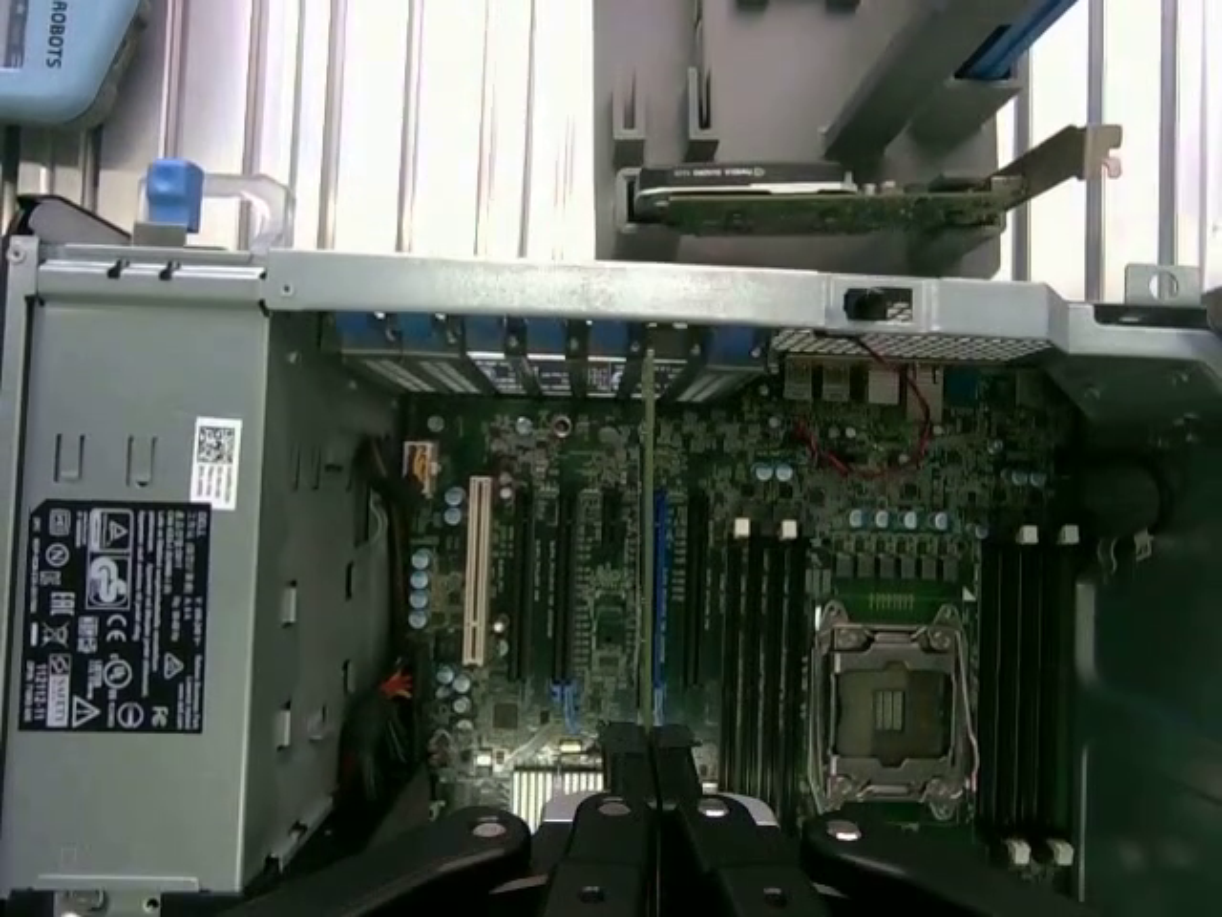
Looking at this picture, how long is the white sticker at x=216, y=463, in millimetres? 25 millimetres
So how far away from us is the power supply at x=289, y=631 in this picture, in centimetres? 23.7 centimetres
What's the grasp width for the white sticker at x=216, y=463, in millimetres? 13 millimetres
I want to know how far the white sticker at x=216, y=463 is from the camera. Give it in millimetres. 210 millimetres
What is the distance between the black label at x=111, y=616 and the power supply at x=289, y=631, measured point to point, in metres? 0.049 metres
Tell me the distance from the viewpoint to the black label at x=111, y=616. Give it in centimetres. 20.7 centimetres
